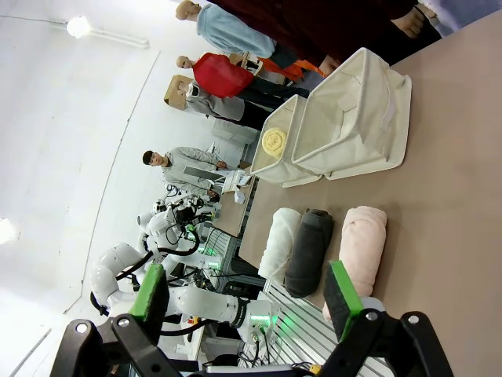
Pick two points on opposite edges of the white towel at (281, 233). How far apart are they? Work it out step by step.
Actual size: about 20.8 cm
Edges: (269, 279), (289, 208)
Apparent size = sqrt((289 - 269)^2 + (279 - 208)^2) = 74 px
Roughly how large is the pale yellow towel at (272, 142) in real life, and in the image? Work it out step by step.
Actual size: about 8.0 cm
Edges: (269, 155), (276, 127)
Apparent size = sqrt((276 - 269)^2 + (155 - 127)^2) = 29 px
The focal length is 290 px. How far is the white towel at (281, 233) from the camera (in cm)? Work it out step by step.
Depth = focal length * actual size / apparent size = 290 * 20.8 / 74 = 81.5 cm
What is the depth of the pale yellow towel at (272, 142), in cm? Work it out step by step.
Depth = focal length * actual size / apparent size = 290 * 8.0 / 29 = 80.0 cm
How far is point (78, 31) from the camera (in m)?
3.241
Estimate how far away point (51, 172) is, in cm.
385.4
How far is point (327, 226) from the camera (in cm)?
63.8
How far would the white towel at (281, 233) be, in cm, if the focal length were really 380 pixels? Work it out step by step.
Depth = focal length * actual size / apparent size = 380 * 20.8 / 74 = 106.8 cm
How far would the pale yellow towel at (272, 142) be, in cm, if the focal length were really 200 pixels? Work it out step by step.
Depth = focal length * actual size / apparent size = 200 * 8.0 / 29 = 55.2 cm
